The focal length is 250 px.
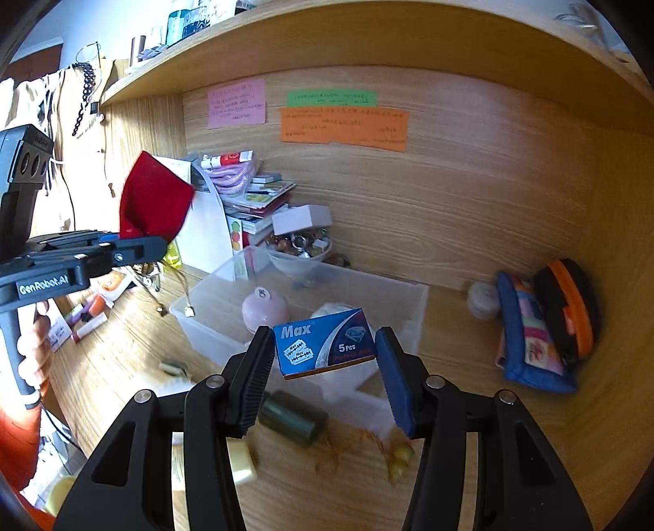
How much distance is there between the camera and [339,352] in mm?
114

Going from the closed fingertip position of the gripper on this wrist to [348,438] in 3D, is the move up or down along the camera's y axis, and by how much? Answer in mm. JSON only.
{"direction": "down", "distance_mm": 123}

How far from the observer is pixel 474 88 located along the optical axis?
22.3cm

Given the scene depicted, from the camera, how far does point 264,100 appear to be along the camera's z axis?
0.350 meters

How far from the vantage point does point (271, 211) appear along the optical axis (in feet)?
1.247

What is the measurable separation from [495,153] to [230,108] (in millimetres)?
450

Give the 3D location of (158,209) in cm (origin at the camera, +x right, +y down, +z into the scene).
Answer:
(-11.4, -4.3, 14.4)

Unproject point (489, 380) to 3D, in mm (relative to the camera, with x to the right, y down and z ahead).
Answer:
(205, 135, 239)

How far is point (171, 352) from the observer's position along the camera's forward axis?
273 millimetres

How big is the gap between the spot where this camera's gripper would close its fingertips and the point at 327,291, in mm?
211

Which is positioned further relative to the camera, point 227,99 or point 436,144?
point 227,99

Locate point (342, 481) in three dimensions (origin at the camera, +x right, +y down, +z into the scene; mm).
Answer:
(17, 184, 162)

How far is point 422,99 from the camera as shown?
0.265m

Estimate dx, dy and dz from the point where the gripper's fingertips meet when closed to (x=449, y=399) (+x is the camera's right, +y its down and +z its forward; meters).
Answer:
(0.039, 0.004, -0.064)

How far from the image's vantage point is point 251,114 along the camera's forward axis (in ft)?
1.218

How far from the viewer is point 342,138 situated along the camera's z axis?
34.3 cm

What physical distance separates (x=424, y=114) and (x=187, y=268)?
0.478 meters

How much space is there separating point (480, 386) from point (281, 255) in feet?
1.017

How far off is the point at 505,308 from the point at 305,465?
12.25 inches

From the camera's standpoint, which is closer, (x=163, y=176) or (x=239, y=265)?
(x=163, y=176)

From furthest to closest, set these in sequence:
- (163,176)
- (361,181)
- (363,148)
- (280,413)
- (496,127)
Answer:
1. (361,181)
2. (363,148)
3. (496,127)
4. (280,413)
5. (163,176)

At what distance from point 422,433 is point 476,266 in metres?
0.368

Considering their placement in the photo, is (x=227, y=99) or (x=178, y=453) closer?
(x=178, y=453)

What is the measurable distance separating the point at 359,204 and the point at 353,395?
0.978ft

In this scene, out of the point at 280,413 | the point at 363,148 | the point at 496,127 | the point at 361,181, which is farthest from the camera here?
the point at 361,181

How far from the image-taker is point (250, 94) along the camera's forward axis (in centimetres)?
35.0

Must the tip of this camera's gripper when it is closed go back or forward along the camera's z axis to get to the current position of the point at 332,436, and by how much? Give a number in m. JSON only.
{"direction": "forward", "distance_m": 0.073}
